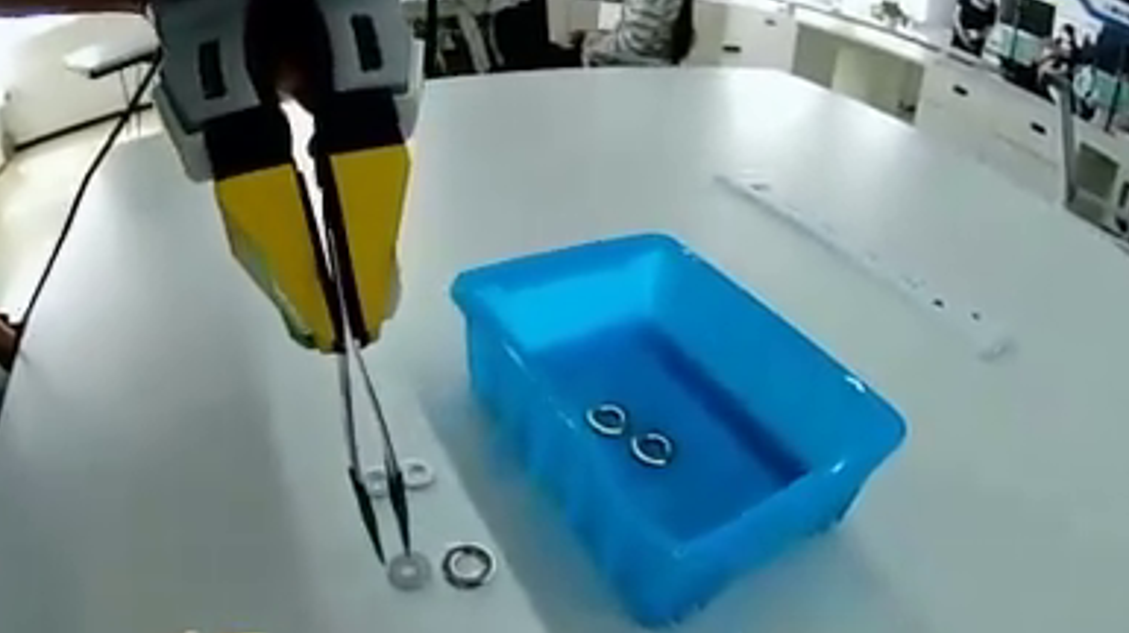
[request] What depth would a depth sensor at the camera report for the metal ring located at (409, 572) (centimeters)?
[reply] ~21.2 centimetres.
